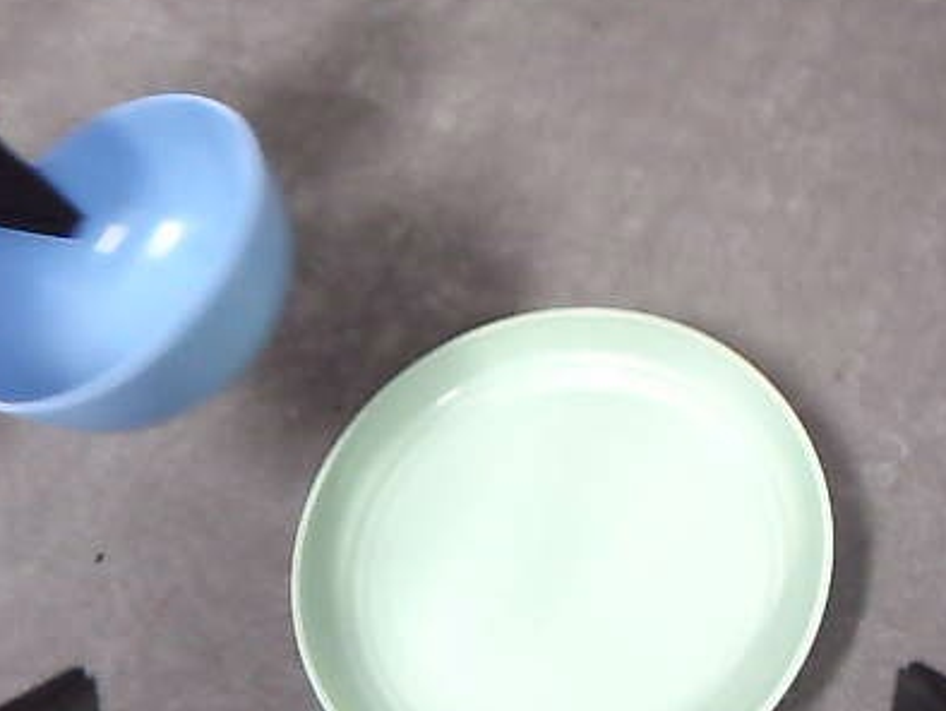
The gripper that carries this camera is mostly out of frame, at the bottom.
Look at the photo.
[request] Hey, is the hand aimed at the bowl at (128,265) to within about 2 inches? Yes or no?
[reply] No.
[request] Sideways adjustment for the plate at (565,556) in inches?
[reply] 1.1 to the right
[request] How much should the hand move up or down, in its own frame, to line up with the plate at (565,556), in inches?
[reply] 4.7 down
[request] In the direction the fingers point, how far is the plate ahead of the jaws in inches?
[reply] 10.5
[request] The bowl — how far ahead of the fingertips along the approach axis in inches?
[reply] 12.9
